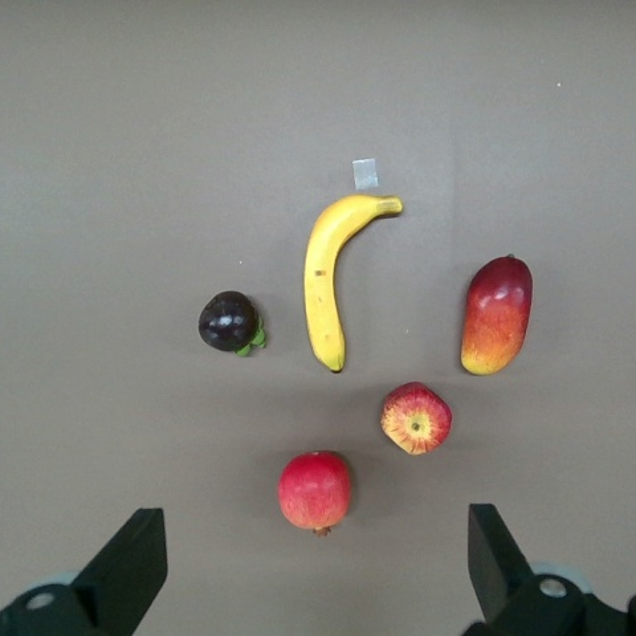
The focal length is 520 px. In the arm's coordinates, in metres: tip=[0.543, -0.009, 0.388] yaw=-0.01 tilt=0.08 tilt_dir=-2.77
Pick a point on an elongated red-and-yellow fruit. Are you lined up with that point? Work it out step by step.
Elongated red-and-yellow fruit: pixel (497, 317)
Spot straight below the gripper: (369, 338)
Error right in the image ~ 0.125 m
Error up in the image ~ 0.027 m
Image right, in the arm's axes = (cos(yaw), sin(yaw)) = (cos(-0.01), sin(-0.01)) = (1.000, -0.010)
Image up, in the arm's axes = (-sin(yaw), cos(yaw)) = (0.010, 1.000)
Move = error right * image right + error up * image up = 0.125 * (1.000, -0.010) + 0.027 * (0.010, 1.000) = (0.125, 0.026) m
Target = tip + move = (0.543, -0.009) + (0.125, 0.026) = (0.668, 0.017) m
Length of the move = sqrt(0.125**2 + 0.026**2) = 0.128 m
Lined up (within 0.02 m)? 0.128 >= 0.02, so no
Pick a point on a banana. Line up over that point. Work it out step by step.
Banana: pixel (346, 215)
Spot straight below the gripper: (369, 338)
Error right in the image ~ -0.019 m
Error up in the image ~ 0.129 m
Image right, in the arm's axes = (cos(yaw), sin(yaw)) = (cos(-0.01), sin(-0.01)) = (1.000, -0.010)
Image up, in the arm's axes = (-sin(yaw), cos(yaw)) = (0.010, 1.000)
Move = error right * image right + error up * image up = -0.019 * (1.000, -0.010) + 0.129 * (0.010, 1.000) = (-0.018, 0.129) m
Target = tip + move = (0.543, -0.009) + (-0.018, 0.129) = (0.525, 0.120) m
Length of the move = sqrt((-0.018)**2 + 0.129**2) = 0.130 m
Lined up already (within 0.02 m)? 0.130 >= 0.02, so no
